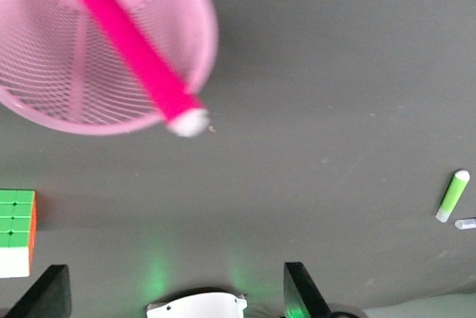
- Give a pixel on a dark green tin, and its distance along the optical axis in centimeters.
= dark green tin not visible
